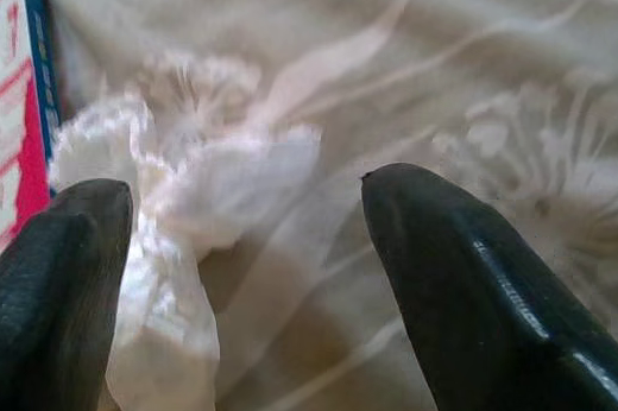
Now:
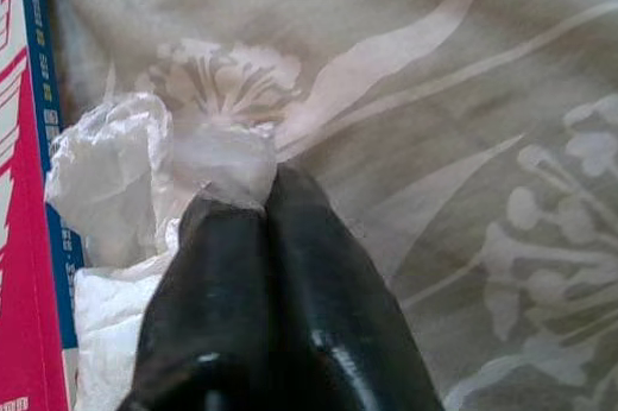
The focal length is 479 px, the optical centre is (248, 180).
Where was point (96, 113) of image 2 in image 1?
[91, 112]
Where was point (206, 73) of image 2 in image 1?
[184, 79]
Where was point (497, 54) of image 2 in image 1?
[417, 62]
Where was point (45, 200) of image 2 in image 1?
[49, 185]
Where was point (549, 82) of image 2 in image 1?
[456, 84]
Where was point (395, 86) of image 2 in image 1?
[336, 88]
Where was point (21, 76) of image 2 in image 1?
[27, 83]
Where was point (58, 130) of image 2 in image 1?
[58, 128]
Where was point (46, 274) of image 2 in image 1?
hidden
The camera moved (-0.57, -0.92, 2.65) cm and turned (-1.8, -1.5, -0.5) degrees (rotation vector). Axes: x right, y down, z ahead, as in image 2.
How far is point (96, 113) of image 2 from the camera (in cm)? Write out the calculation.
Same point in image 1: (91, 112)
Lens distortion: small
With the camera's turn undone = (91, 112) rotated by (1.8, 1.5, 0.5) degrees = (105, 96)
Shift in y = 96 - 113 = -17 px
Pixels from centre = 96 - 180 = -84 px
Depth = (focal length * move down - pixels from centre * move ahead) / shift = (479 * (-0.92) - (-84) * 2.65) / (-17) = (-440.68 - (-222.6)) / (-17) = -218.08 / (-17) = 12.8 cm
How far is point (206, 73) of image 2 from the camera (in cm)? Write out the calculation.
Same point in image 1: (184, 79)
Lens distortion: small
With the camera's turn undone = (184, 79) rotated by (1.8, 1.5, 0.5) degrees = (197, 63)
Shift in y = 63 - 73 = -10 px
Pixels from centre = 63 - 180 = -117 px
Depth = (focal length * move down - pixels from centre * move ahead) / shift = (479 * (-0.92) - (-117) * 2.65) / (-10) = (-440.68 - (-310.05)) / (-10) = -130.63 / (-10) = 13.1 cm
